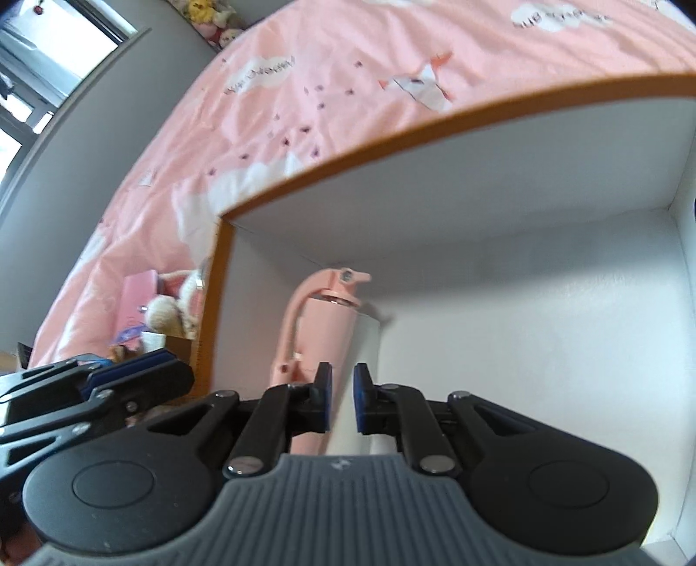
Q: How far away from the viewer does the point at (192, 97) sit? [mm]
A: 752 mm
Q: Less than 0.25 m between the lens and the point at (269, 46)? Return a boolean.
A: false
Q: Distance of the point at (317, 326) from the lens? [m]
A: 0.183 m
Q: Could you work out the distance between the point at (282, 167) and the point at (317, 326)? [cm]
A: 22.5 cm
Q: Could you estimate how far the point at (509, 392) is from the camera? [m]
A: 0.171 m
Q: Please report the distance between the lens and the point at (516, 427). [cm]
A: 7.1 cm
